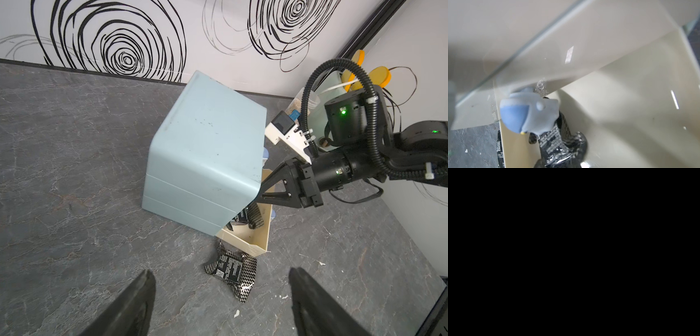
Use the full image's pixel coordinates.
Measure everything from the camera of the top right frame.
How far does the TCP still need to travel forward to reach the level of the black packet at x=554, y=143? Reply in plain English. -> Roughly 3.7 centimetres.
how far is the bluish knob at x=524, y=114 away from the gripper tips
Reply in plain English. -> It's 5.0 centimetres.
What's the horizontal offset of the black packet at x=554, y=143 from the tool tip in this view? Reply in plain English. -> 0.4 centimetres left or so.
